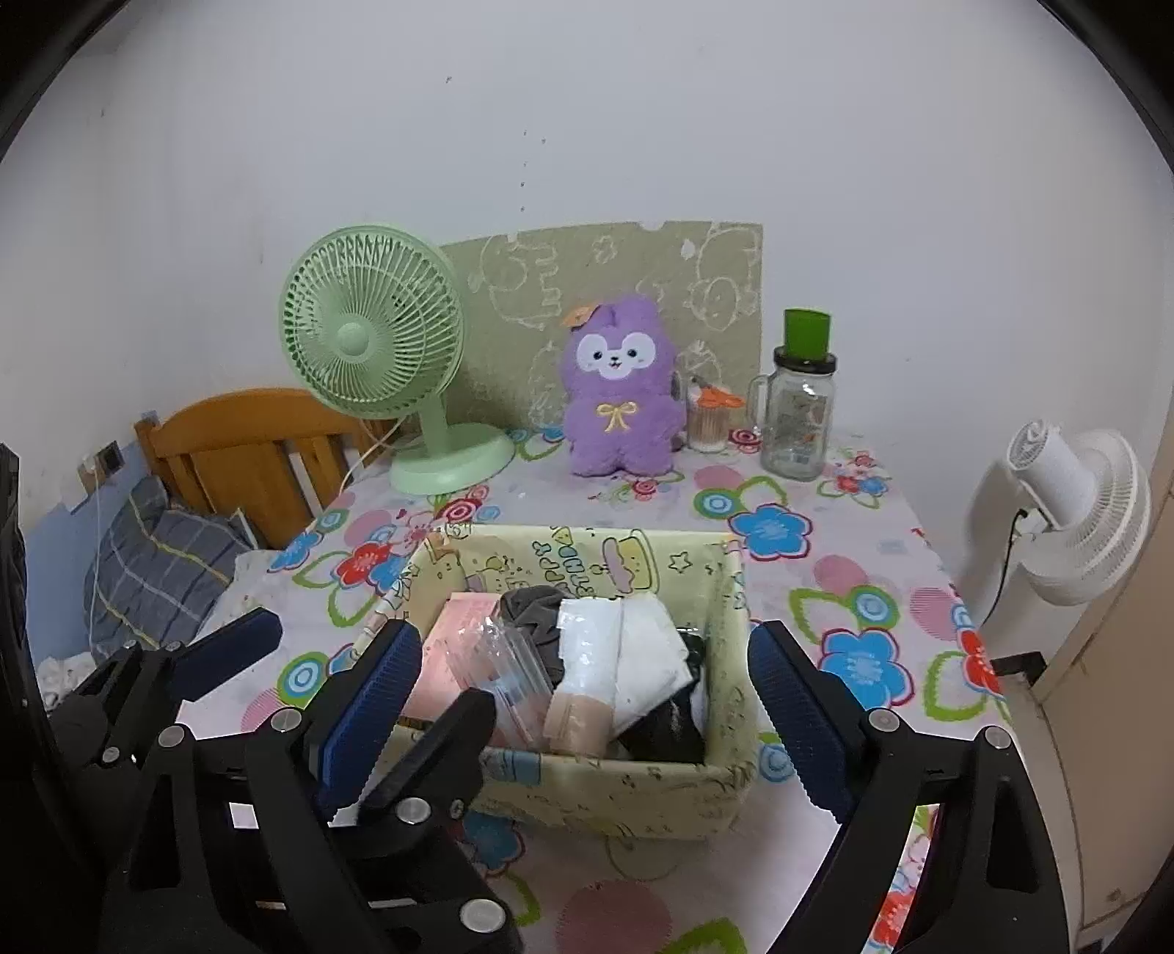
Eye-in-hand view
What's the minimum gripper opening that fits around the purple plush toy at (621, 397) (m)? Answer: about 0.126 m
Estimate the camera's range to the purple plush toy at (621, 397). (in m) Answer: about 0.487 m
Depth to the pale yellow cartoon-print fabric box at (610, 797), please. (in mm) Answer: about 153 mm
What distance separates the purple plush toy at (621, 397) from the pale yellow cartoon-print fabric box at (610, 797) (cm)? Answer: about 40.8 cm
